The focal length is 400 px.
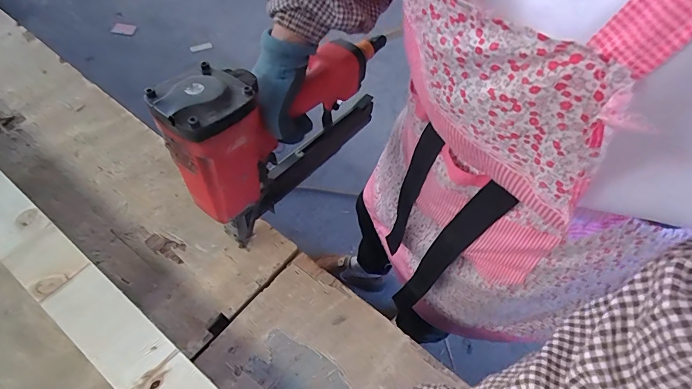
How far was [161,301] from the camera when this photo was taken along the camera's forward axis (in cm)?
48.6

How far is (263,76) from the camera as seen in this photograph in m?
0.40

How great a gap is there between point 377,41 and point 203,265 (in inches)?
14.75

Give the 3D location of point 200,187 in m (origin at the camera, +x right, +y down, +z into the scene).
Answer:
(-0.140, -0.007, 0.388)

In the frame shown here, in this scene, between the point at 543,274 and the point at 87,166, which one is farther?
the point at 87,166

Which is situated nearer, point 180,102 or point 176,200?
point 180,102

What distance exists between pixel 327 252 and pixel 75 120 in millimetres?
747

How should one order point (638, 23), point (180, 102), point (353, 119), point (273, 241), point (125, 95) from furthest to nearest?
point (125, 95)
point (353, 119)
point (273, 241)
point (180, 102)
point (638, 23)

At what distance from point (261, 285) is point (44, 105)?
0.45 meters

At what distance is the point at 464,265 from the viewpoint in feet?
1.56

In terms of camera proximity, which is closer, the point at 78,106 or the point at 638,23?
the point at 638,23

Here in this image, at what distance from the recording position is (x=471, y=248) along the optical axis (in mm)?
423

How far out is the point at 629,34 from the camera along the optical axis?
0.500ft

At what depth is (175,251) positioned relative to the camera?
523mm

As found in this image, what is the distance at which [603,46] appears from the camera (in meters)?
0.16

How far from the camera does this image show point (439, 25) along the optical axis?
0.712 feet

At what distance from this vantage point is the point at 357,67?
1.616 ft

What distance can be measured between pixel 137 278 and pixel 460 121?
442 mm

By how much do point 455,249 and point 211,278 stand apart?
299 mm

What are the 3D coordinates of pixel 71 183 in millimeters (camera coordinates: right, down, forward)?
(-388, -16, 566)

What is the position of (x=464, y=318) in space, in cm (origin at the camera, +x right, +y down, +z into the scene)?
(16.9, 17.7, 57.6)

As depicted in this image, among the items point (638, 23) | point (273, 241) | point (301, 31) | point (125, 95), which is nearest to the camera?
point (638, 23)

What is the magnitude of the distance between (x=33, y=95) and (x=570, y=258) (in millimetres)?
769
